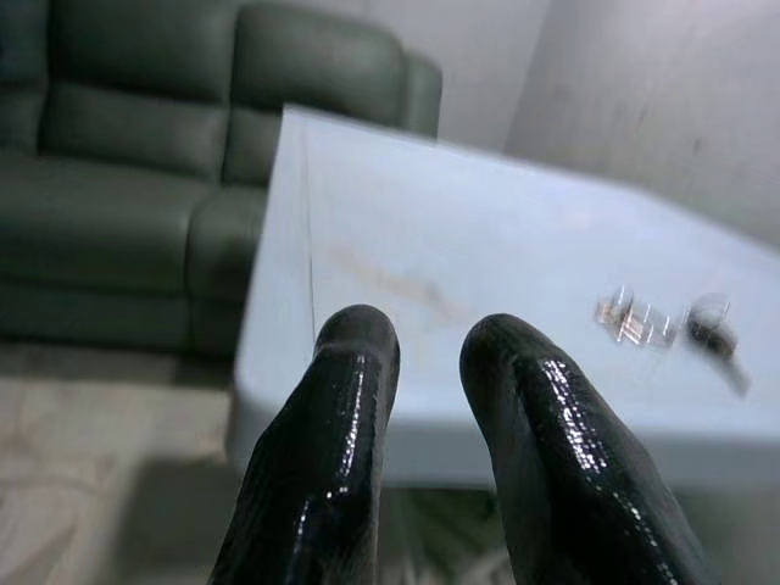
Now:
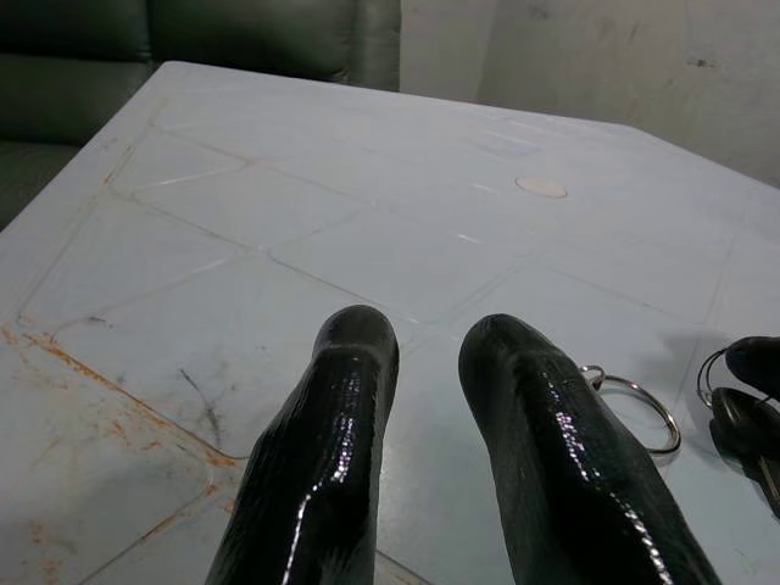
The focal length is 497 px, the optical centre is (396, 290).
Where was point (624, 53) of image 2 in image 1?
[634, 132]
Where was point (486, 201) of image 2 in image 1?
[541, 227]
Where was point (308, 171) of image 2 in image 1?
[419, 195]
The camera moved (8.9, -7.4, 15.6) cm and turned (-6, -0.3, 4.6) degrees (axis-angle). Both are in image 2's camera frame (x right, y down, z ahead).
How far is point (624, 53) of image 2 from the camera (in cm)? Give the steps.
Same point in image 1: (634, 132)
Lens distortion: small
Corrected for the turn = (634, 132) rotated by (6, 0.3, -4.6) degrees = (631, 52)
Parallax in x = 631 - 624 = 7 px, too small to triangulate
Depth ~ 105.4 cm
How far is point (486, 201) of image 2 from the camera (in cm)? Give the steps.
Same point in image 1: (541, 227)
Lens distortion: small
Corrected for the turn = (541, 227) rotated by (6, 0.3, -4.6) degrees = (539, 161)
Parallax in x = 539 - 486 = 53 px
Pixels from centre = 539 - 396 = 143 px
Depth = (focal length * move right - pixels from centre * move ahead) / parallax = (497 * 8.9 - 143 * 15.6) / 53 = (4423.3 - 2230.8) / 53 = 2192.5 / 53 = 41.4 cm
